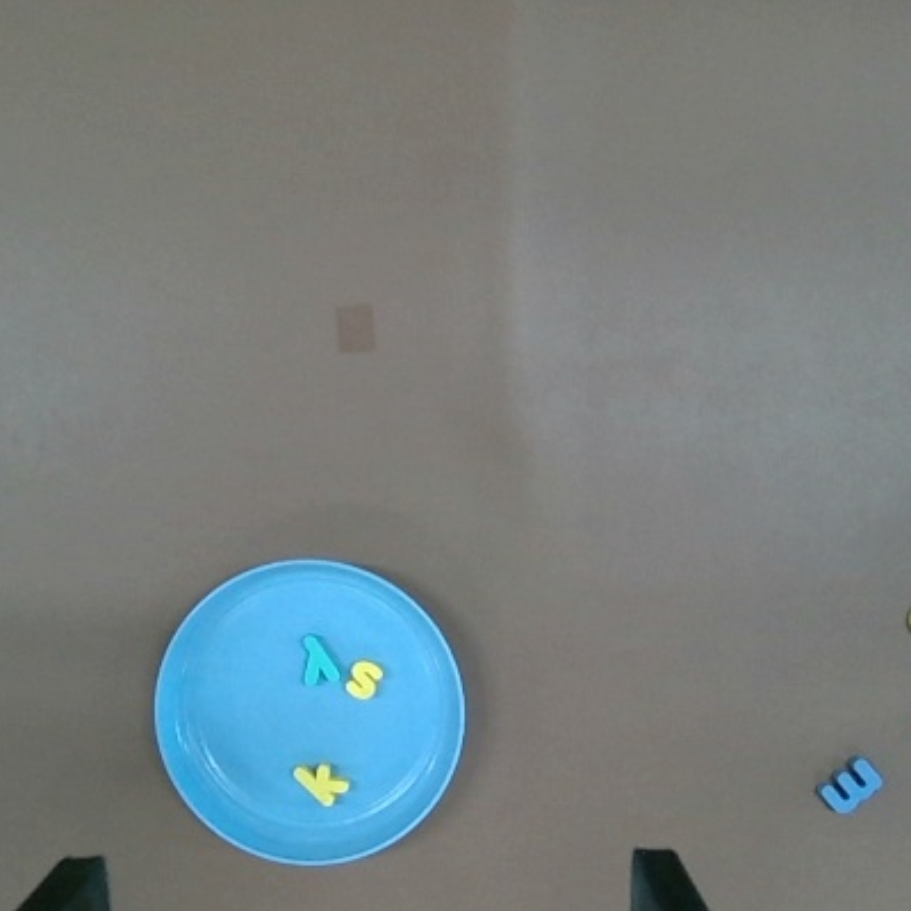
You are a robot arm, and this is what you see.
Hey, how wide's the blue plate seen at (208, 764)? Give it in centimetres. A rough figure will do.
20

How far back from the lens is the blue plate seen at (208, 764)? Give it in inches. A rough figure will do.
23

